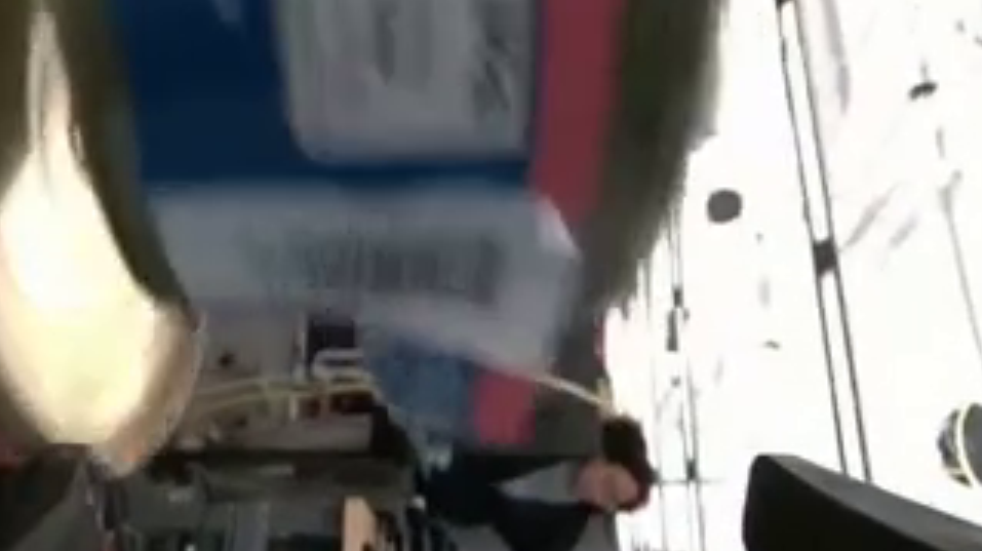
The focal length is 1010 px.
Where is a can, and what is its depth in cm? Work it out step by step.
Pixel: (389, 23)
Edge pixels: (90, 101), (706, 101)
Apparent size = 706 − 90 = 616 px
Real size ≈ 4.2 cm
Depth = focal length × real size / apparent size = 1010 × 4.2 / 616 = 6.9 cm
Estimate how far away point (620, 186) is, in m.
0.072
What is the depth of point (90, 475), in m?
0.102
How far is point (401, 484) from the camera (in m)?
2.940
